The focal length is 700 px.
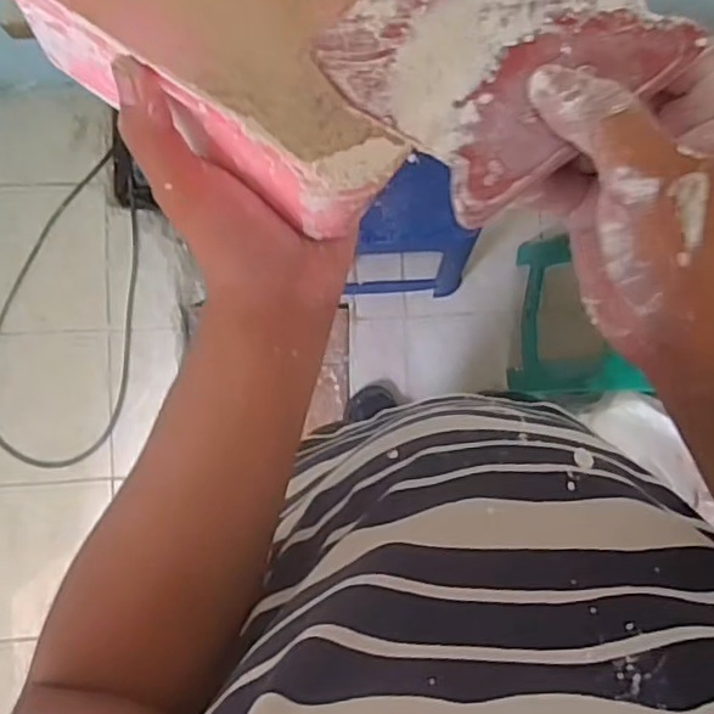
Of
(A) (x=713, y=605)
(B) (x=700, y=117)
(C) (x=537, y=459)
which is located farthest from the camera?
(C) (x=537, y=459)

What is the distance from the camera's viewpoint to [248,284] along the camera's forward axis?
0.311 metres

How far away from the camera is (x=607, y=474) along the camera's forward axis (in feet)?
1.170

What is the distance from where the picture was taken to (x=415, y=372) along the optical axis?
4.936ft

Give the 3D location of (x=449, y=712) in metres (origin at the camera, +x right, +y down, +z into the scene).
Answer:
(0.029, 0.110, 0.222)

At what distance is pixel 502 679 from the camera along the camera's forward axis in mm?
239

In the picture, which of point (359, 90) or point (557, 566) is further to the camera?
point (557, 566)

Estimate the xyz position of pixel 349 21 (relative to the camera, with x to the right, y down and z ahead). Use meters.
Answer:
(-0.003, -0.135, 0.272)

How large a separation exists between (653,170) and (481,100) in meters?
0.073

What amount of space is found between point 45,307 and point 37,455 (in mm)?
293

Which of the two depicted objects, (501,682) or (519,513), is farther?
(519,513)

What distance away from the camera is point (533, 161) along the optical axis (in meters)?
0.249

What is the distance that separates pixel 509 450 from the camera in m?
0.379

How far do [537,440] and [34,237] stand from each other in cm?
128.0

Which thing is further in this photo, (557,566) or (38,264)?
(38,264)

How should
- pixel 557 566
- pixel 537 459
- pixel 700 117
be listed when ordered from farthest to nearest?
pixel 537 459 → pixel 557 566 → pixel 700 117

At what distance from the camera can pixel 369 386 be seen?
1.444m

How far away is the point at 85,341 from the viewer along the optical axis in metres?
1.407

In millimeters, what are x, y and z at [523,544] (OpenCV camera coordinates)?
(74, 82, 309)

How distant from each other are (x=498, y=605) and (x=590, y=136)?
0.597ft

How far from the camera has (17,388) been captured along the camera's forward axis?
1.420 metres

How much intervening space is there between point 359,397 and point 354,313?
17.3 cm

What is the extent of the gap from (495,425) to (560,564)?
0.132m
